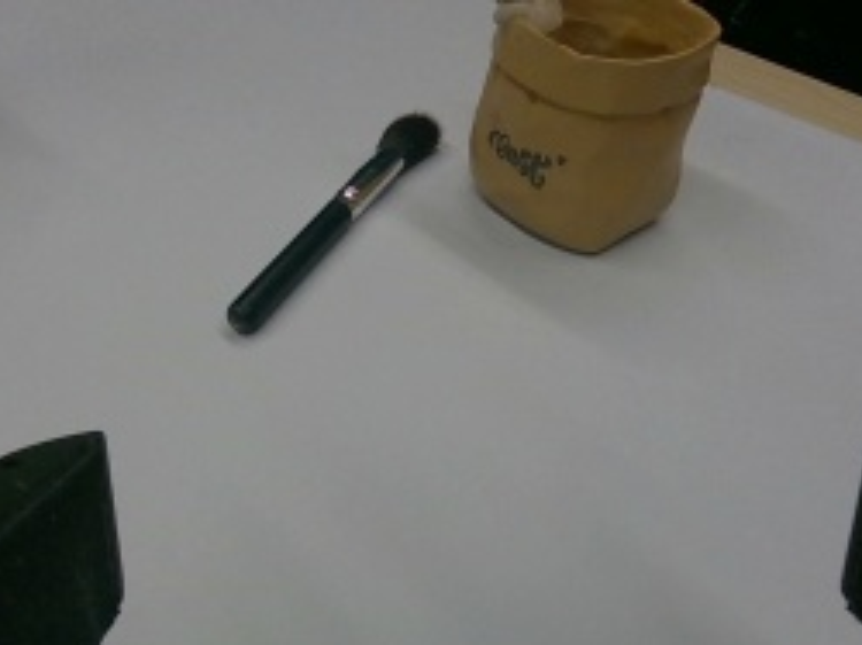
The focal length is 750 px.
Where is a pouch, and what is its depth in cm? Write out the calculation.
Location: (591, 115)
Edges: (479, 93), (685, 138)
Span in the image = √((685 − 479)² + (138 − 93)²) = 211 px
Real span ≈ 7.8 cm
Distance from the camera = focal length × real span ÷ span in the image = 750 × 7.8 ÷ 211 = 27.7 cm
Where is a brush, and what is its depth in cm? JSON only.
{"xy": [329, 222], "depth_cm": 29.1}
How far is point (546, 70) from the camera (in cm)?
25.3
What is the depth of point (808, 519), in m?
0.214
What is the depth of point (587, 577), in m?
0.201
